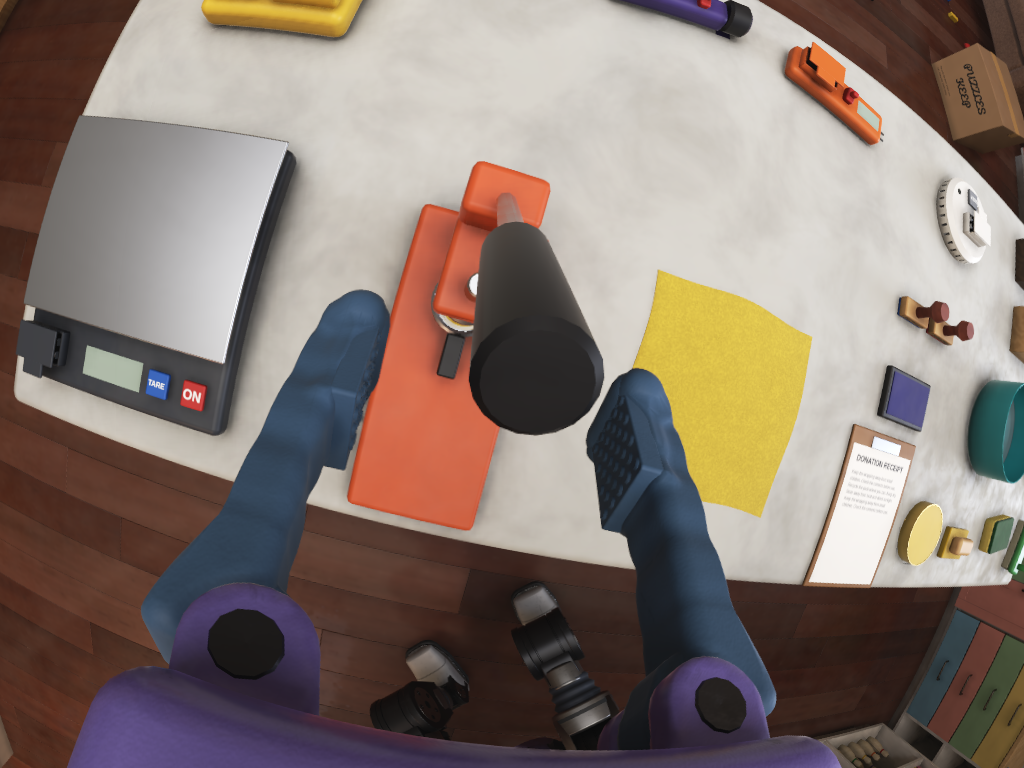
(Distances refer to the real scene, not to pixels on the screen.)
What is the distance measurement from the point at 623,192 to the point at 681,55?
20.1cm

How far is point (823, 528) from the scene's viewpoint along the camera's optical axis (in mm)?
544

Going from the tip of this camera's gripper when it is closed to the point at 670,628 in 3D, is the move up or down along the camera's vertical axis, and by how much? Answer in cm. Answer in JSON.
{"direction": "down", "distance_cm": 4.4}

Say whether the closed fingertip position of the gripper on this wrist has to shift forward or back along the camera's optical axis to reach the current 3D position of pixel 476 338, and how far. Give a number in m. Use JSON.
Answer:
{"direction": "back", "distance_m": 0.045}

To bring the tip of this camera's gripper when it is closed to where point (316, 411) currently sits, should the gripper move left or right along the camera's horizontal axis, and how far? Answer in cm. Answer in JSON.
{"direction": "left", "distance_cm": 3.2}

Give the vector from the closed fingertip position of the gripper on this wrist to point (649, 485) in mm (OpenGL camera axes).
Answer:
(35, -24, 29)

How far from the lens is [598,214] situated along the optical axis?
18.39 inches

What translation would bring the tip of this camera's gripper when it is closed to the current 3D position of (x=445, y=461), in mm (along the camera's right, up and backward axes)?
(-54, -70, -306)

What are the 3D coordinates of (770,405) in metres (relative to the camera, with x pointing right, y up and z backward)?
(0.289, -0.024, -0.515)

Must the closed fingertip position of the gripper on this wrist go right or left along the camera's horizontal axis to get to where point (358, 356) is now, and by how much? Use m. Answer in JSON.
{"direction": "left", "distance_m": 0.028}

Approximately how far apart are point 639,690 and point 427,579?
1262 mm

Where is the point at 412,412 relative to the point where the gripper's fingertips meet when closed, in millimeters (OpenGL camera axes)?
(-82, -26, -298)

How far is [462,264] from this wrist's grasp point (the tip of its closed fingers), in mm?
199

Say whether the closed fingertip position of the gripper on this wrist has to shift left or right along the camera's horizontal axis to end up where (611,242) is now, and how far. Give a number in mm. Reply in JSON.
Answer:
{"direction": "right", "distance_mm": 101}

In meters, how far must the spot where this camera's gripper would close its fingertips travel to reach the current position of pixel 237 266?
0.343

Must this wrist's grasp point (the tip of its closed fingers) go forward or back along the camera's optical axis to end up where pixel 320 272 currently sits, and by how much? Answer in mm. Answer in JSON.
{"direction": "forward", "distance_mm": 294}

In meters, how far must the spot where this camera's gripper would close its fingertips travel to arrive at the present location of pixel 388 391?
0.311

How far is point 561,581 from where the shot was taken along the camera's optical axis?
1283 millimetres

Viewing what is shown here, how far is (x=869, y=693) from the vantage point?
1.603 metres

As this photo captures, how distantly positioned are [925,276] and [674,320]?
0.455 metres
